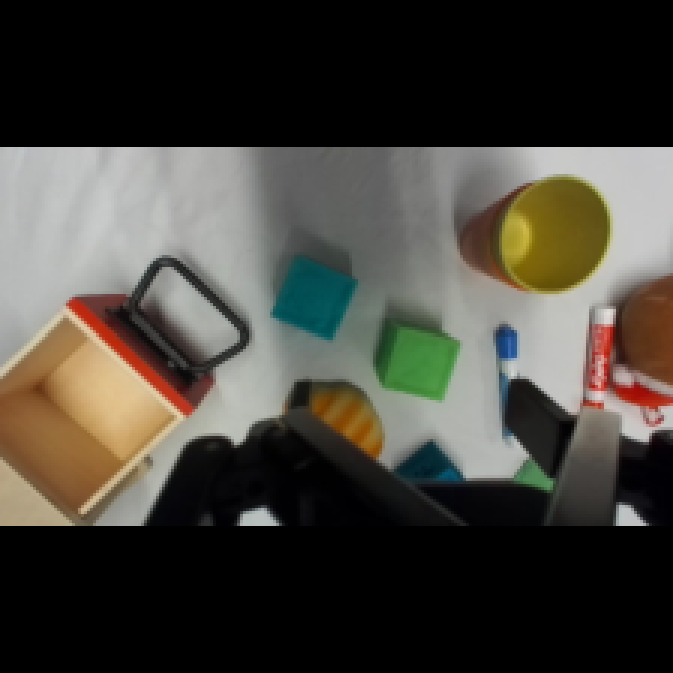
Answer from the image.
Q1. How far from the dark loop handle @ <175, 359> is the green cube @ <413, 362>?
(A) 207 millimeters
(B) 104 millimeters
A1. A

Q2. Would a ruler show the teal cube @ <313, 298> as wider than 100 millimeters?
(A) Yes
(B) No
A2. B

